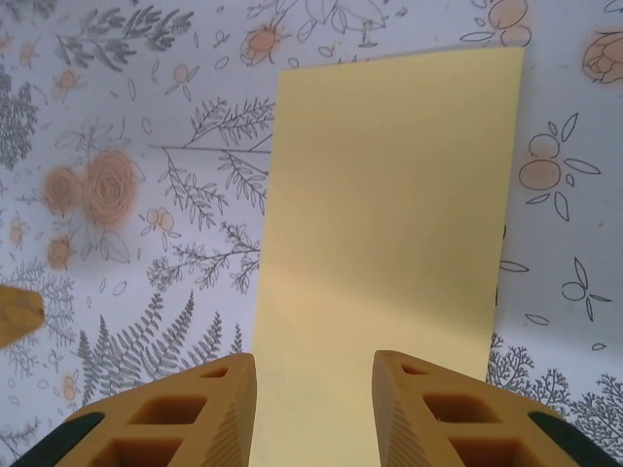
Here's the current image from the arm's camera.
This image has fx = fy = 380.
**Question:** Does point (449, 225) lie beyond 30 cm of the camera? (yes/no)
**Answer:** no

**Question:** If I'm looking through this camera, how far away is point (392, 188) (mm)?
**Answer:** Estimated at 155 mm.

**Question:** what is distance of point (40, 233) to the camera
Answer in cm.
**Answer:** 24.1 cm, roughly.

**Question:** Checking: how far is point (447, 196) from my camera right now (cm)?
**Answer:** The depth is 14.7 cm.

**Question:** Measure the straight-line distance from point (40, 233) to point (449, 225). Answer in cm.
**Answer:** 24.5 cm

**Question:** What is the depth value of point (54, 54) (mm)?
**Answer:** It's about 239 mm away.

